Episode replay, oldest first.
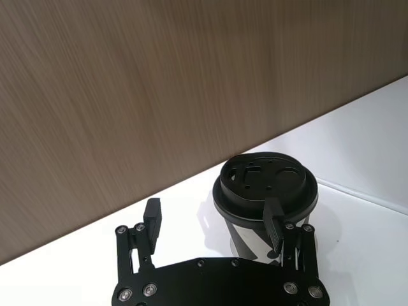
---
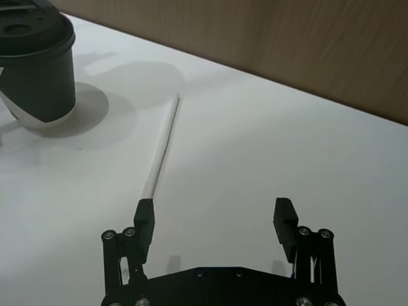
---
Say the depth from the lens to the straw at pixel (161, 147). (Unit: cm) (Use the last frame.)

30.9 centimeters.

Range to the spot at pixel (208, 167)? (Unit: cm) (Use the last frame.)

30.5 centimeters.

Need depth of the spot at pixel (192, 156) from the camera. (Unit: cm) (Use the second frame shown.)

31.0 centimeters.

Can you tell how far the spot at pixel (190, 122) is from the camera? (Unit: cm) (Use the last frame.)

33.9 centimeters.

